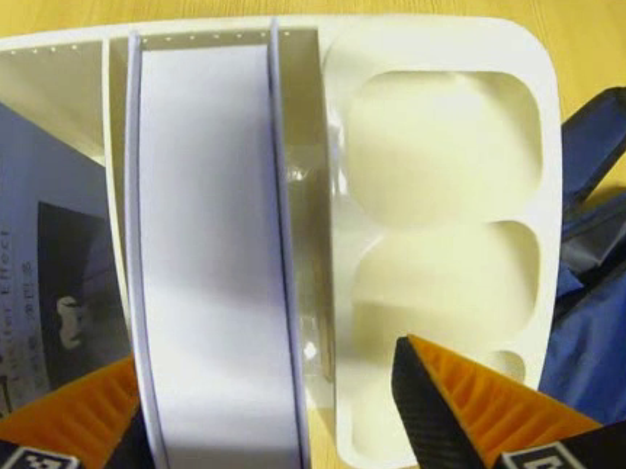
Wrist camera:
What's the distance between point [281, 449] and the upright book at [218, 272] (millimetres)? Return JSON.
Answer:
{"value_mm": 51}
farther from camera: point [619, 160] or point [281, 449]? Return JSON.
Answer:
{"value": "point [619, 160]"}
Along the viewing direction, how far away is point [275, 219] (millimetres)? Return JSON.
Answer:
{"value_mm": 98}
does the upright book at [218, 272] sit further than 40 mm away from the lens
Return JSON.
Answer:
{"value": true}
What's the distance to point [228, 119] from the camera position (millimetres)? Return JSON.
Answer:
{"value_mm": 96}
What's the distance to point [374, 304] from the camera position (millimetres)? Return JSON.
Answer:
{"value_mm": 175}
